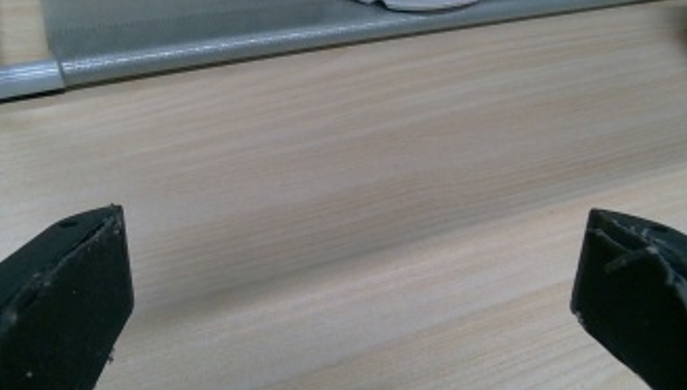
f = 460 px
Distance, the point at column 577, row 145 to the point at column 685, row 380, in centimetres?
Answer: 16.4 centimetres
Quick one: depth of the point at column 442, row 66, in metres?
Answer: 0.226 metres
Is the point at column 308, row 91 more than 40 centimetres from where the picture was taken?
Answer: no
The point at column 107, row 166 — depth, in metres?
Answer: 0.160 metres
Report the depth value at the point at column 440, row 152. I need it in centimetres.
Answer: 19.7 centimetres
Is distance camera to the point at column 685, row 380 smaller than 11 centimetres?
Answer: yes
